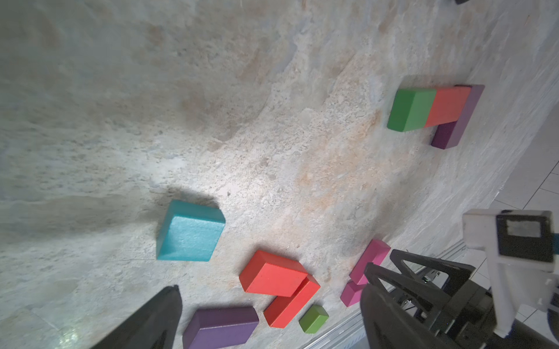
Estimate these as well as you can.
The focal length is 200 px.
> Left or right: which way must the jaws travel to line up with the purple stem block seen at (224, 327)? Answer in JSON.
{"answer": "left"}
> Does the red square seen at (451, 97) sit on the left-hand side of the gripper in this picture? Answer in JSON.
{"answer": false}
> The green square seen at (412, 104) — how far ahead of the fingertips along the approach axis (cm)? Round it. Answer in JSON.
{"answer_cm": 10}
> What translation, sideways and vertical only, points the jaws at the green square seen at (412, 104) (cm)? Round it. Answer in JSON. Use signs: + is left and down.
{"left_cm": -11, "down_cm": -7}
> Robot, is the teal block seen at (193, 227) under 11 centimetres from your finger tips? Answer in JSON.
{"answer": true}
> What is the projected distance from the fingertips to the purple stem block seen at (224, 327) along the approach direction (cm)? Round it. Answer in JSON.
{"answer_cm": 3}
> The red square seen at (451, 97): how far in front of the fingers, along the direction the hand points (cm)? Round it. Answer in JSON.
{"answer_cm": 12}
